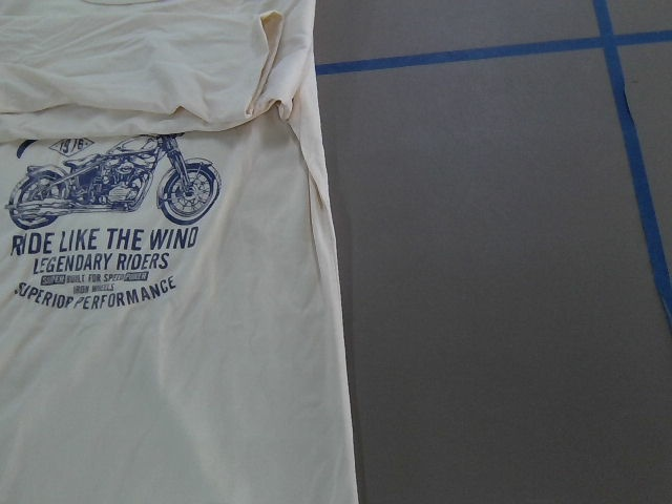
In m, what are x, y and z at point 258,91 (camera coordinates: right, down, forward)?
(-0.060, -0.122, 0.372)

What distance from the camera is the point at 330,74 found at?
1.287 ft

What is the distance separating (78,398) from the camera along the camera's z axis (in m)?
0.334

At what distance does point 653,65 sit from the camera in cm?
36.0

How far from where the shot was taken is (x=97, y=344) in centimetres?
34.1

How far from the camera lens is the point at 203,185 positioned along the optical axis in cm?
37.0

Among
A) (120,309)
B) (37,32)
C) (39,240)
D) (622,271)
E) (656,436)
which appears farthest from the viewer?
(37,32)

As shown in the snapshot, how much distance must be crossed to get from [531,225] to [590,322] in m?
0.074

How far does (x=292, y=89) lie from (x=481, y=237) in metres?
0.174

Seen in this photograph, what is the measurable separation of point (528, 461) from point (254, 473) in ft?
0.554

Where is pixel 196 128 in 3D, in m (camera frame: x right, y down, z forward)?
(-0.110, -0.096, 0.381)

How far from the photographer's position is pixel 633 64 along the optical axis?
36.2 centimetres

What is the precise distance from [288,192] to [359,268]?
7.8 centimetres

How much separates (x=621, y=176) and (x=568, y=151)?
39 millimetres

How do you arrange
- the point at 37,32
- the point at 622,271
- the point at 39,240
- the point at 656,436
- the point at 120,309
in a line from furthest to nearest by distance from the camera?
the point at 37,32 → the point at 39,240 → the point at 120,309 → the point at 622,271 → the point at 656,436

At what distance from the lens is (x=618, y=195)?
1.096ft

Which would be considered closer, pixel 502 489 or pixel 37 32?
pixel 502 489

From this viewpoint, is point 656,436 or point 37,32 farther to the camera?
point 37,32

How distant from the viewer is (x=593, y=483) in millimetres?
285

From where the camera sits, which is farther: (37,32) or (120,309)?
(37,32)

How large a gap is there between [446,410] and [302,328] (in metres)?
0.107

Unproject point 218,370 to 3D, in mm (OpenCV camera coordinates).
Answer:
(-80, 81, 329)

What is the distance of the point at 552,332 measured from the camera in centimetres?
31.3
